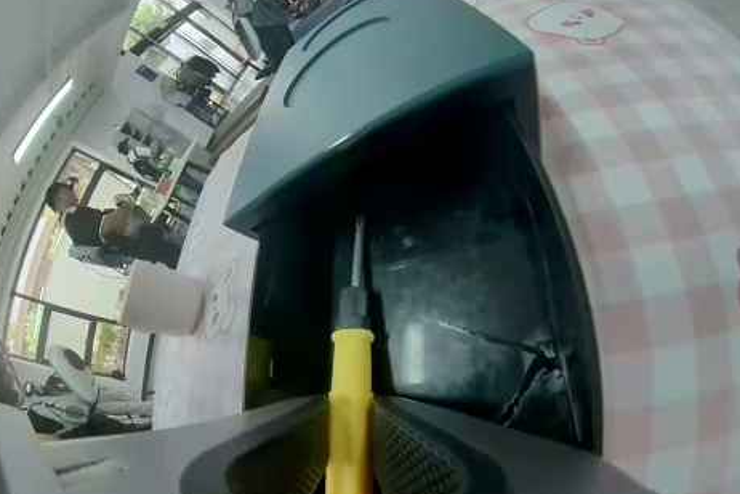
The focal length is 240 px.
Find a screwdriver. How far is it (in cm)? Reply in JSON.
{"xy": [346, 414], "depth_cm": 10.0}
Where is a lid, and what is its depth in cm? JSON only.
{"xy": [377, 69], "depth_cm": 8.5}
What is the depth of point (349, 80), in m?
0.095
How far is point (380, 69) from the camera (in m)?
0.084
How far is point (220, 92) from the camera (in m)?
4.399
